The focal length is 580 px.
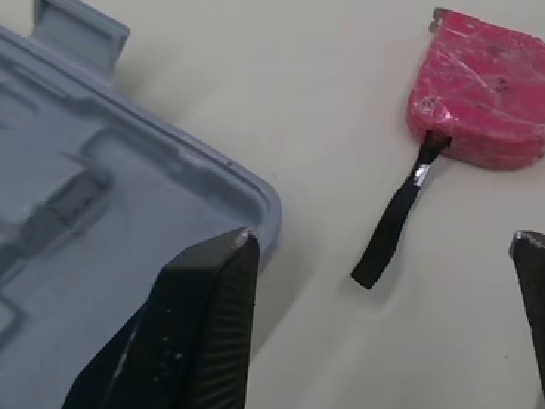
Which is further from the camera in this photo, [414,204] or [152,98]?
[152,98]

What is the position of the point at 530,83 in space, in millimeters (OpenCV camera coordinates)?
(93, -44, 198)

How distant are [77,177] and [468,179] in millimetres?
131

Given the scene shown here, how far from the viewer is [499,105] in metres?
0.194

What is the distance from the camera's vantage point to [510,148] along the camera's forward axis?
0.625ft

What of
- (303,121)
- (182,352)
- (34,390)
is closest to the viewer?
(182,352)

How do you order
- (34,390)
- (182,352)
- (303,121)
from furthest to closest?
(303,121), (34,390), (182,352)

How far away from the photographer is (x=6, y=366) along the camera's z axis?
17.1 cm

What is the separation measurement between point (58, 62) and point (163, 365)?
170 mm

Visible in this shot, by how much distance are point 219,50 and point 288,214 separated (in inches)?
3.28

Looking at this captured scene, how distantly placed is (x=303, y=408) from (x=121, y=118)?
11.0cm

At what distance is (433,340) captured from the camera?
17.1 centimetres

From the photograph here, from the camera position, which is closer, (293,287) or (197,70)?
(293,287)

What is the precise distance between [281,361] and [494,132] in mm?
103

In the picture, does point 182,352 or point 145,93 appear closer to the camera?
point 182,352

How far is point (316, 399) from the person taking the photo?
16.5 centimetres

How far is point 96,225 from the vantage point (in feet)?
0.631

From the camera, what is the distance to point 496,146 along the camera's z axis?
191 mm

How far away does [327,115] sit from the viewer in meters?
0.220

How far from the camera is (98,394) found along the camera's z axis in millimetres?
66

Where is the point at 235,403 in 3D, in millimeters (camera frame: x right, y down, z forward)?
(-5, 28, 82)

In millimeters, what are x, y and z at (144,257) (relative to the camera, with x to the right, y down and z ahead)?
(-39, 17, 186)
